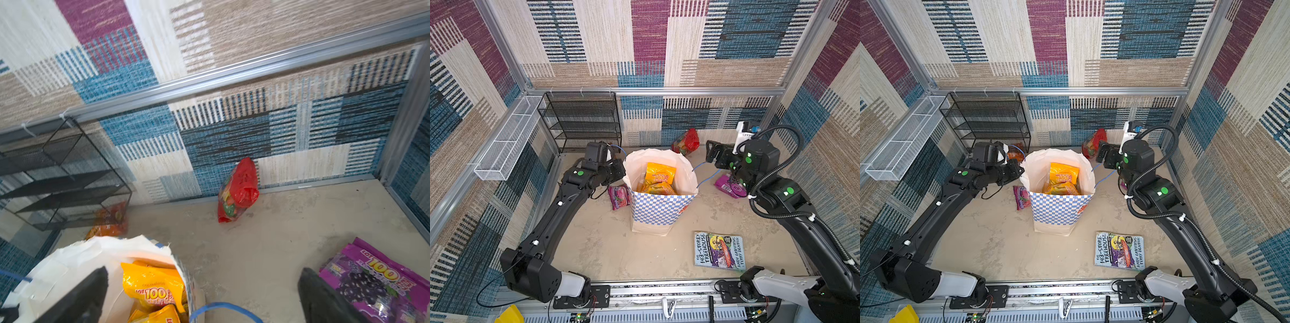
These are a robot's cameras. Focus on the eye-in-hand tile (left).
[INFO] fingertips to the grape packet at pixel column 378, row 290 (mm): 429
